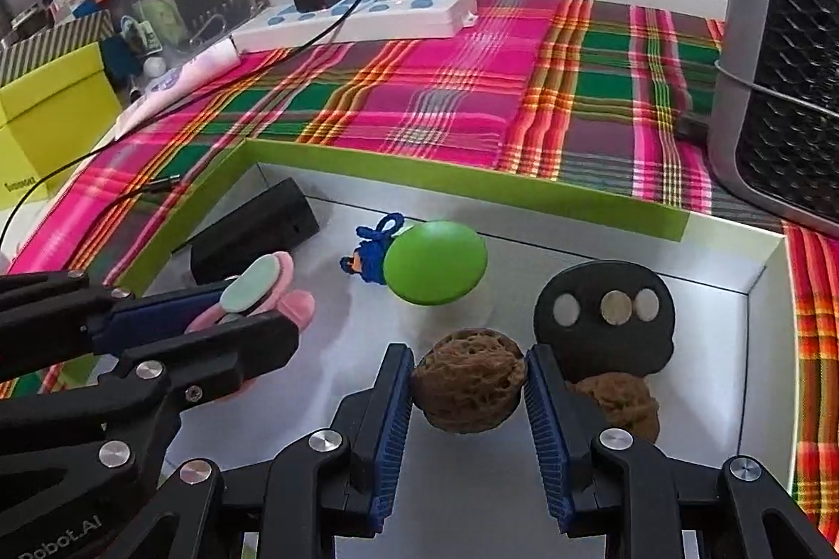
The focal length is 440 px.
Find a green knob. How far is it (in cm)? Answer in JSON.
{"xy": [433, 262], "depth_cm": 13.3}
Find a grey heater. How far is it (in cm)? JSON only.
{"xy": [816, 96], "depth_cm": 11.6}
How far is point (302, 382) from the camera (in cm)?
14.4
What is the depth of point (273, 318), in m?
0.11
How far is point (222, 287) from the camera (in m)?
0.12
